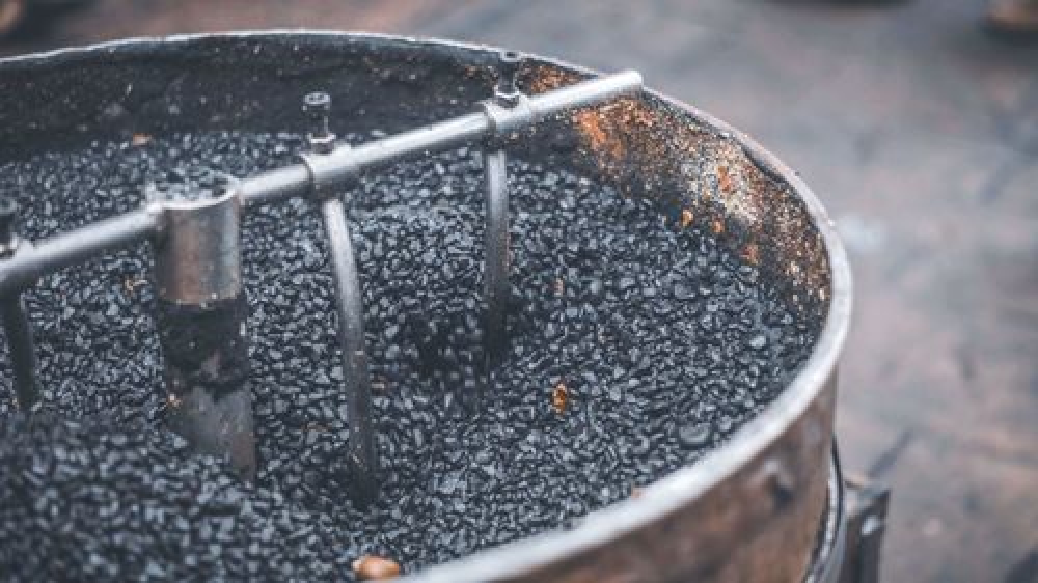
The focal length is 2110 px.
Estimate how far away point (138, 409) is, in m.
1.307
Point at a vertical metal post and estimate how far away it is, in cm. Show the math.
Location: (345, 310)
Opposite edges: (316, 94), (370, 501)
Size in the image = √((370 - 316)² + (501 - 94)²) = 411 px
True size ≈ 24.2 cm
Depth = focal length · true size / size in the image = 2110 · 24.2 / 411 = 124.2 cm
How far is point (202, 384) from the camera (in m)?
1.234
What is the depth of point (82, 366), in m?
1.346
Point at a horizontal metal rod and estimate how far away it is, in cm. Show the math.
Location: (434, 137)
Opposite edges: (243, 191), (638, 79)
Size in the image = √((638 - 243)² + (191 - 79)²) = 411 px
True size ≈ 24.7 cm
Depth = focal length · true size / size in the image = 2110 · 24.7 / 411 = 126.8 cm
